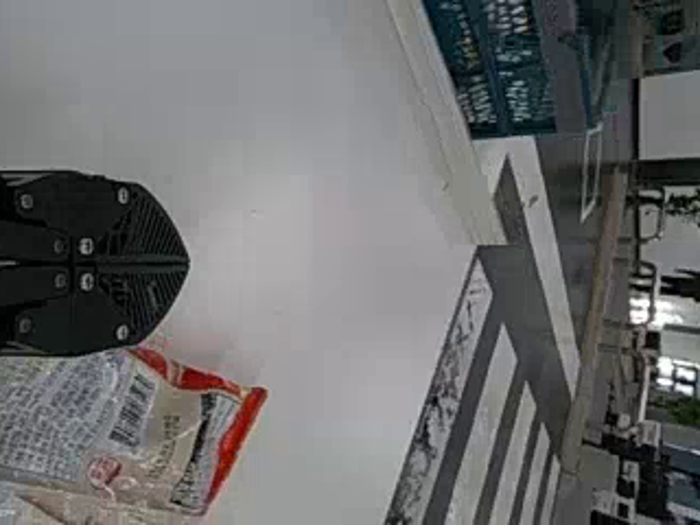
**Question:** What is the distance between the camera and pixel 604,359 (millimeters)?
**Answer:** 7121 millimeters.

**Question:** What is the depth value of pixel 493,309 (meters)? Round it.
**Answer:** 3.19 meters.

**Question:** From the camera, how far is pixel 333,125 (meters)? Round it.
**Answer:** 0.40 meters.

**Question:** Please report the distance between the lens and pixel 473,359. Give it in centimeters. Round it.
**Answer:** 293 centimeters.

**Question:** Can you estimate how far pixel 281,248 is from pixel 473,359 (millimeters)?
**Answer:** 2766 millimeters.

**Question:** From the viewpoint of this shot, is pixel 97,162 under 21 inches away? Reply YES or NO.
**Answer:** YES.

